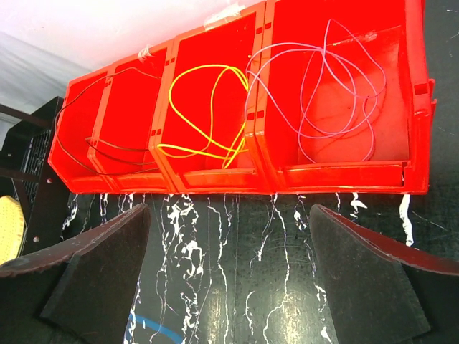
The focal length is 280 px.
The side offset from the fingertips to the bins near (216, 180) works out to 14 millimeters to the left.
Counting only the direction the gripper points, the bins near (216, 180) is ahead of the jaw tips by 103 millimeters.
